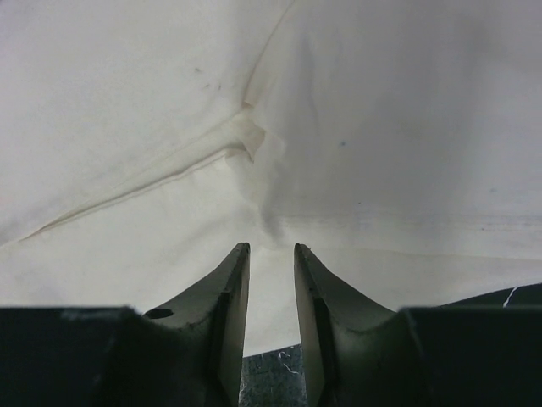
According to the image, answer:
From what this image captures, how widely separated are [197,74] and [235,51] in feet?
0.073

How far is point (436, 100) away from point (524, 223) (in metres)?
0.079

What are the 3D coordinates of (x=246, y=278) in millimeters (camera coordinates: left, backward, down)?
(11, -133, 28)

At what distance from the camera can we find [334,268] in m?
0.196

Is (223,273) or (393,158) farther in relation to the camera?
(393,158)

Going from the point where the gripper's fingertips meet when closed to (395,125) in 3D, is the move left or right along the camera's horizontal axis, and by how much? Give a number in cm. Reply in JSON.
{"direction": "right", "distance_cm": 5.9}

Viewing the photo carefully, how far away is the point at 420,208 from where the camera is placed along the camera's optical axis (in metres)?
0.172

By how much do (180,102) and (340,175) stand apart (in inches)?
3.58

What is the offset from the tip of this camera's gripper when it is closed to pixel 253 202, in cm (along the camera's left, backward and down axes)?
(1.0, -3.9, -2.2)

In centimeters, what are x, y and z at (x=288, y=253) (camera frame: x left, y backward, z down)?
(-0.8, -19.8, 2.8)

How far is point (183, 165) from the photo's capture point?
0.186 meters

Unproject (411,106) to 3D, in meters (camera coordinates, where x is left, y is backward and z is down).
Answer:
(-0.063, -0.152, -0.046)

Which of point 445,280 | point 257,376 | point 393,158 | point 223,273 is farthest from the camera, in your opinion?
point 257,376

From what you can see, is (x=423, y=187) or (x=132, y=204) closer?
(x=423, y=187)

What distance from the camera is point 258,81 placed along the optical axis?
0.160 m

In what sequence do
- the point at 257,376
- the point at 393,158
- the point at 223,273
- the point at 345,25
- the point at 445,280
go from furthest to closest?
the point at 257,376 → the point at 445,280 → the point at 393,158 → the point at 345,25 → the point at 223,273

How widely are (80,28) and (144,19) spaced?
0.118 feet

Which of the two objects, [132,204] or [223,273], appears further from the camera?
[132,204]

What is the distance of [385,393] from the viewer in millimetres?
40

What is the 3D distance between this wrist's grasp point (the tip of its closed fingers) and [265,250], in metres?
0.052

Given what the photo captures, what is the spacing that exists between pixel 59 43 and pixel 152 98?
55mm

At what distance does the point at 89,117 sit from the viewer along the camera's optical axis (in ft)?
0.603

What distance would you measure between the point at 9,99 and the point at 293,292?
20.1 centimetres

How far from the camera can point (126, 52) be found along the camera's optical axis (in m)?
0.166

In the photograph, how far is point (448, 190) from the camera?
0.544 feet

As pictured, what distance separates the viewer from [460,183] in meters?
0.163

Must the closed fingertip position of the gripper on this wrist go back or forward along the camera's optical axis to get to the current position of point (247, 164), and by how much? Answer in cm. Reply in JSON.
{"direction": "forward", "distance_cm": 3.0}
